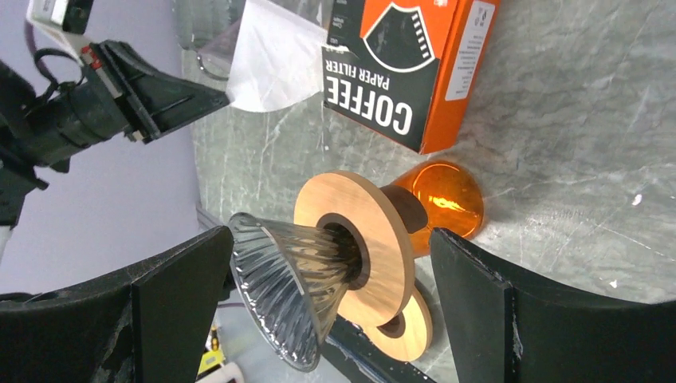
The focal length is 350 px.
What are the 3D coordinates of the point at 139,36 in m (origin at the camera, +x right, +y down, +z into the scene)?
(-0.439, -0.329, 0.736)

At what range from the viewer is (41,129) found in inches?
13.20

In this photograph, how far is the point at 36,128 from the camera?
1.098ft

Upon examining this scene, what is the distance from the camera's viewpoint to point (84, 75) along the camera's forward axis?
12.61 inches

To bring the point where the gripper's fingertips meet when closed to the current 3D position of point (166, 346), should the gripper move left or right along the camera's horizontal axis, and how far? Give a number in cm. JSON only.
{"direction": "left", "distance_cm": 4.4}

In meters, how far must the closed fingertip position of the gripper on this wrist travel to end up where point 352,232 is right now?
0.098

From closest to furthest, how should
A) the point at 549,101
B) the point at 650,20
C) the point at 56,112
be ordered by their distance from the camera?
the point at 650,20 → the point at 549,101 → the point at 56,112

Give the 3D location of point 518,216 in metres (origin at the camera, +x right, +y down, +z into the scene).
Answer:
(0.151, 0.023, 0.299)

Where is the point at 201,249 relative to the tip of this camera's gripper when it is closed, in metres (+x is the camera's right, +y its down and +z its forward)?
(-0.043, 0.002, -0.031)

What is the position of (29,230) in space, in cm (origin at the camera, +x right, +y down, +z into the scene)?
(-63.7, 8.3, 69.1)

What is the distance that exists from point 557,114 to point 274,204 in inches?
18.24

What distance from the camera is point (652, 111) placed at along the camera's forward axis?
219 millimetres

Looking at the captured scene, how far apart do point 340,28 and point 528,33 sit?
0.159m

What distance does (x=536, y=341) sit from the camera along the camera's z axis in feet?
0.222

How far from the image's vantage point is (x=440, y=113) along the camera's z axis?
0.281 meters

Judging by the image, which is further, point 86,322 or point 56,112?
point 56,112

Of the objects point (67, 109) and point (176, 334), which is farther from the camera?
point (67, 109)

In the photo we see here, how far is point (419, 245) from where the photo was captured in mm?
274

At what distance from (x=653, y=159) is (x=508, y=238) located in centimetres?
12.0

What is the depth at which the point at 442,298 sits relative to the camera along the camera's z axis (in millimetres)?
132

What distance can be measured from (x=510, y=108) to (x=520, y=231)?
107 millimetres

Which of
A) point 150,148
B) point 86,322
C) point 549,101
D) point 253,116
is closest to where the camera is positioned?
point 86,322

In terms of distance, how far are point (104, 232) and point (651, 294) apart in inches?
37.06

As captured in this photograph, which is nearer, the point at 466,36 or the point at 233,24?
the point at 466,36

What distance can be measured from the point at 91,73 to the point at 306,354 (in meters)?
0.320

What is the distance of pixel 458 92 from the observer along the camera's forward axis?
28.4 centimetres

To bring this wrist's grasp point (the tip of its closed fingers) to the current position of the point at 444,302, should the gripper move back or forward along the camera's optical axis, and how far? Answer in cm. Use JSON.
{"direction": "back", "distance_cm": 2.0}
